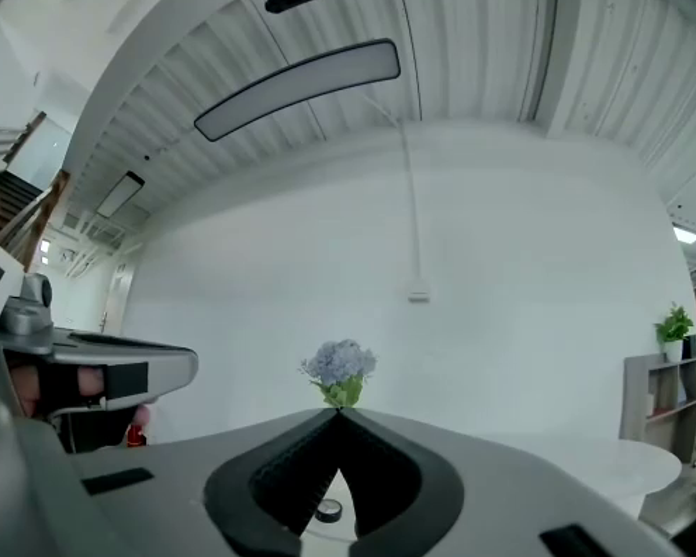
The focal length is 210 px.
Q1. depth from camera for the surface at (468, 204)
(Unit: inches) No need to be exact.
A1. 40

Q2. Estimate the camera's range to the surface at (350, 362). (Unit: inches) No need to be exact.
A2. 12

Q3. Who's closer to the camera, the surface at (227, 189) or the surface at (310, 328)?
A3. surface at (310, 328)

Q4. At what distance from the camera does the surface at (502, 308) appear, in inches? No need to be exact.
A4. 31

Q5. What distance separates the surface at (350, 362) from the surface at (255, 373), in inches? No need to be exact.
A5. 36

